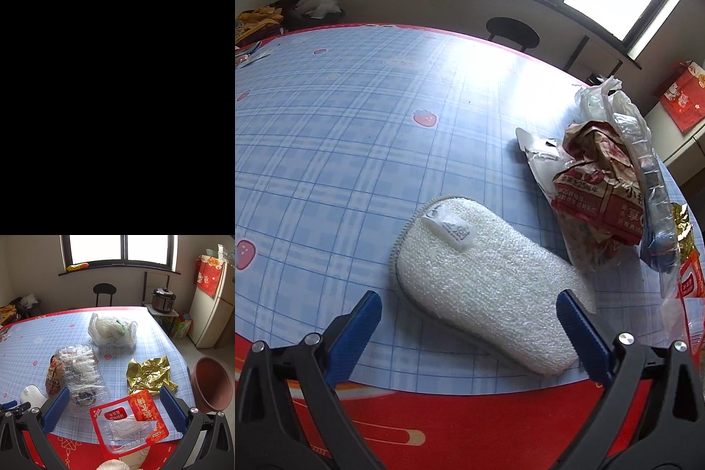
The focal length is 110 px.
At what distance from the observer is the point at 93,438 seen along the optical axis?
0.207m

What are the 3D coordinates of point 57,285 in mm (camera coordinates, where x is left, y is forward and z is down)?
(737, 1057, -843)

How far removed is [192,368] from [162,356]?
3.884ft

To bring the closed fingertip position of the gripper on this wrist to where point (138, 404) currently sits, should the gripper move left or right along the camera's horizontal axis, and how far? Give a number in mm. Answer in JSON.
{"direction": "right", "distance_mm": 51}

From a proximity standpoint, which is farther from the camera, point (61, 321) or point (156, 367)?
point (61, 321)

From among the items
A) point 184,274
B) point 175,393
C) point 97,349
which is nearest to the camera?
point 175,393

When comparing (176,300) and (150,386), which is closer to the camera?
(150,386)

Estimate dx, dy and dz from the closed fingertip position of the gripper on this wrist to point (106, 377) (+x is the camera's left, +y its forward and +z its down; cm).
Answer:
(2.8, 19.5, 3.5)

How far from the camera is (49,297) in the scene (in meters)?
1.140

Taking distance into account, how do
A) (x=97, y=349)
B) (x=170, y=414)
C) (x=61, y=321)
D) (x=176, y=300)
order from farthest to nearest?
(x=176, y=300) → (x=61, y=321) → (x=97, y=349) → (x=170, y=414)

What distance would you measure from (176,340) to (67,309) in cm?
163.0

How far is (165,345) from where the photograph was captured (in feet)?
1.213

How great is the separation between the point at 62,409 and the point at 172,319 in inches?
59.65

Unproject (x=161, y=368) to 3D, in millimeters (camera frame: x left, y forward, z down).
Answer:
(-130, 307, 46)

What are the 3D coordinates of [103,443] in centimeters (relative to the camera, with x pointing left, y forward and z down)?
(2.7, 16.5, 18.1)

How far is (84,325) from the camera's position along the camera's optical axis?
1.659ft

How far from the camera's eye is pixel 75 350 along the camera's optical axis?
276 mm

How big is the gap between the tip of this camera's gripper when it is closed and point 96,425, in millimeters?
135

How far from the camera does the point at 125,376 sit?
0.325m

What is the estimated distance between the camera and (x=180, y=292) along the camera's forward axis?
131.2cm

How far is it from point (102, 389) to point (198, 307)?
1693 millimetres

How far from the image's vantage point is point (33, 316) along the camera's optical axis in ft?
3.792

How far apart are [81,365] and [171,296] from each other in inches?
47.42

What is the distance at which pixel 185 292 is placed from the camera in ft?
4.264

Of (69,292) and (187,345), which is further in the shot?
(187,345)

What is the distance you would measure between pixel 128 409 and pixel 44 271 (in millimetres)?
1570

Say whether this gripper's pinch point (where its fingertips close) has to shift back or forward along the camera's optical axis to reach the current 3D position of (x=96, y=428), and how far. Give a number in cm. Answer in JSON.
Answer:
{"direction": "forward", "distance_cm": 5.9}
